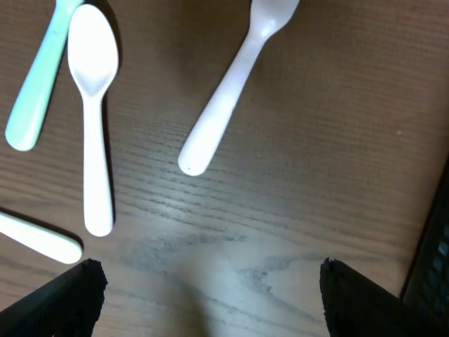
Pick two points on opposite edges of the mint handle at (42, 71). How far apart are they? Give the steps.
Physical span ≈ 1.7 cm
Edge pixels: (30, 68), (55, 76)
Apparent span = sqrt((55 - 30)^2 + (76 - 68)^2) = 26 px
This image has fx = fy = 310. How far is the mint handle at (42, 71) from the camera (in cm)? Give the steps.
Depth = focal length * physical span / apparent span = 310 * 1.7 / 26 = 20.3 cm
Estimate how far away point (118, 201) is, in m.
0.232
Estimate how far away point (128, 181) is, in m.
0.227
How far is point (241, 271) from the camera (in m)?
0.247
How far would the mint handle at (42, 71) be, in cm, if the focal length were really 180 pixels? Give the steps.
Depth = focal length * physical span / apparent span = 180 * 1.7 / 26 = 11.8 cm
